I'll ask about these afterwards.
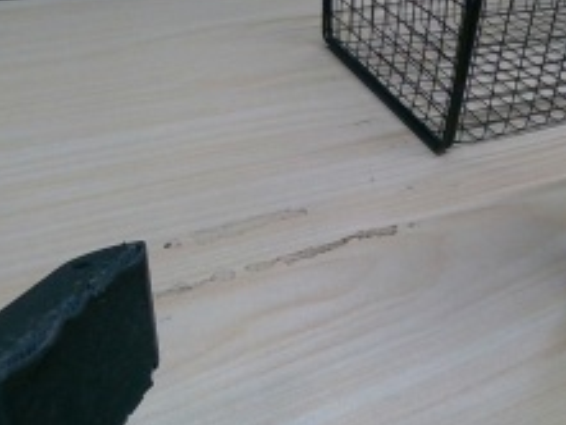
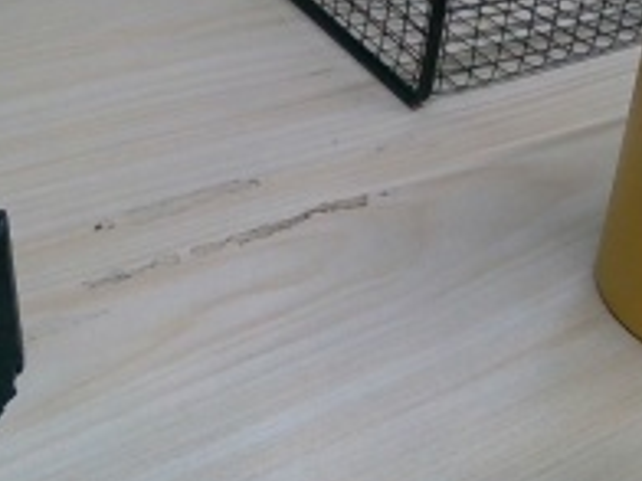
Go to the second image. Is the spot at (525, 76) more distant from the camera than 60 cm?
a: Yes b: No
b: No
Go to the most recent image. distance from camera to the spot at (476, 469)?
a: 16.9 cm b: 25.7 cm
a: 16.9 cm
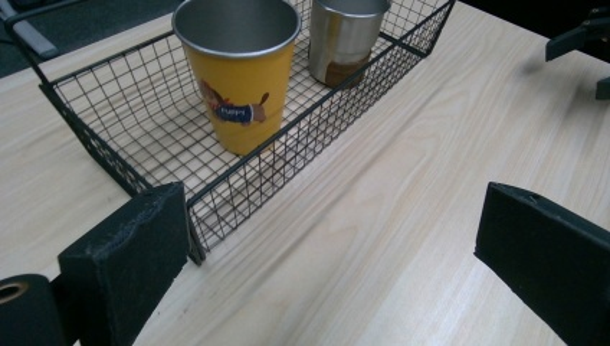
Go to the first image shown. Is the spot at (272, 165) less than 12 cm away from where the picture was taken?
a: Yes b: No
b: No
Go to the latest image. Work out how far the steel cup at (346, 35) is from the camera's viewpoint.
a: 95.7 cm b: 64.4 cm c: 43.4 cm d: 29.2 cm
d: 29.2 cm
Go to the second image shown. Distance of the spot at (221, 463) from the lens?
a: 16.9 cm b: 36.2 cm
a: 16.9 cm
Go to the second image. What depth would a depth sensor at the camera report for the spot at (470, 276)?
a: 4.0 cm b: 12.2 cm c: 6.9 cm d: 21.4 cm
d: 21.4 cm
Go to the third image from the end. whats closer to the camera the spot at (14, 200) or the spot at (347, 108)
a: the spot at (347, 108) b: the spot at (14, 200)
b: the spot at (14, 200)
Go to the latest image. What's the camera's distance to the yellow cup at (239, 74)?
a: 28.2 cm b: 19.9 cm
b: 19.9 cm
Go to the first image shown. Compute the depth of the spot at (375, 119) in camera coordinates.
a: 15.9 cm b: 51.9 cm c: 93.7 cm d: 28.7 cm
d: 28.7 cm
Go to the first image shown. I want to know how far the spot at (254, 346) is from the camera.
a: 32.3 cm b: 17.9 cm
b: 17.9 cm
